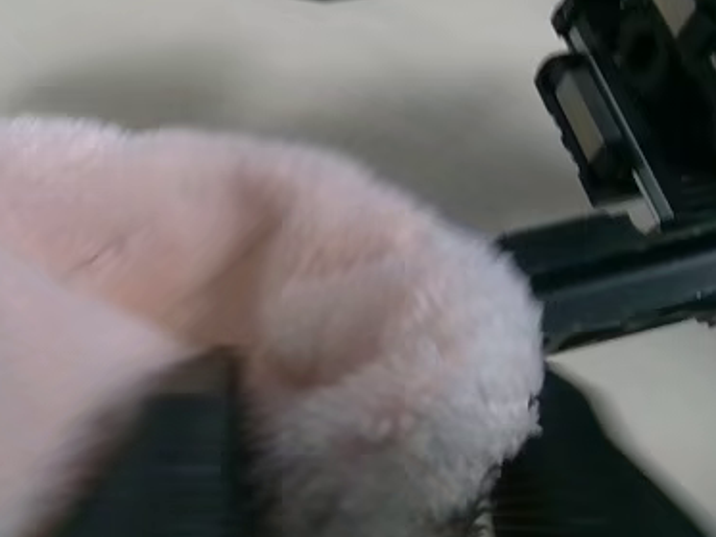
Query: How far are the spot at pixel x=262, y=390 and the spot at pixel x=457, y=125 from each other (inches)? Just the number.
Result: 6.3
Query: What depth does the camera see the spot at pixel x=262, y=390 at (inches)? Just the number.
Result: 3.5
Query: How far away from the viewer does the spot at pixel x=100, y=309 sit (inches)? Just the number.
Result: 3.9
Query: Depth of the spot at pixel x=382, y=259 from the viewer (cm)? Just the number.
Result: 9.1
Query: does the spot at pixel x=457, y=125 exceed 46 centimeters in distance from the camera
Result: no
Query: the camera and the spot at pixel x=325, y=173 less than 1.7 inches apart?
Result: no
